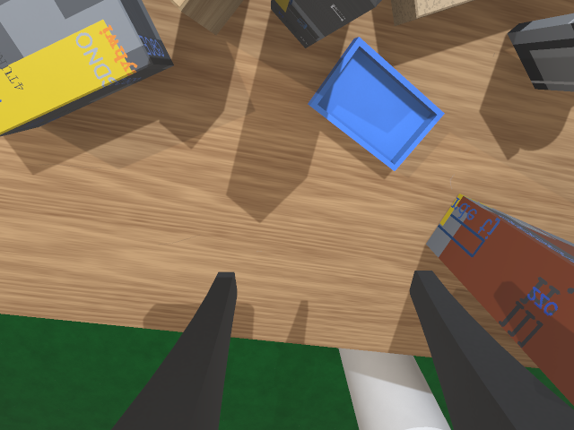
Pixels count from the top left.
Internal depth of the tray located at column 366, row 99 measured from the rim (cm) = 0.8
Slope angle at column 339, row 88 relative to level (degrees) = 0
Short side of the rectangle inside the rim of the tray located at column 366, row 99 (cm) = 3.7
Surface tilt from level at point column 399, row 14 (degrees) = 90
